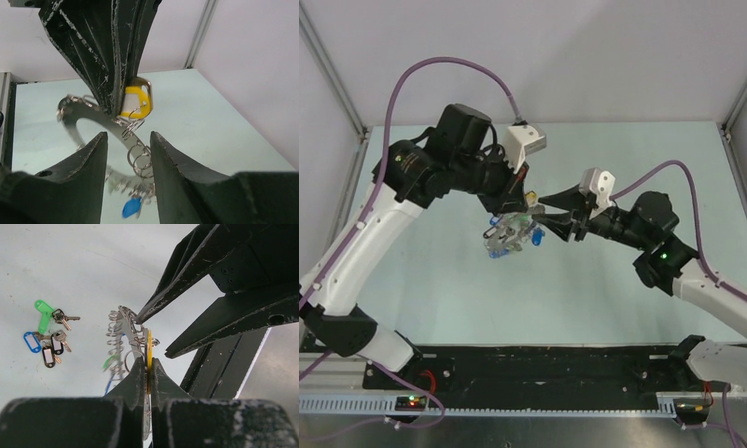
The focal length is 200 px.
Question: you're the gripper. is the blue-tagged key near (131,207) less than 600mm from your fingertips?
Answer: Yes.

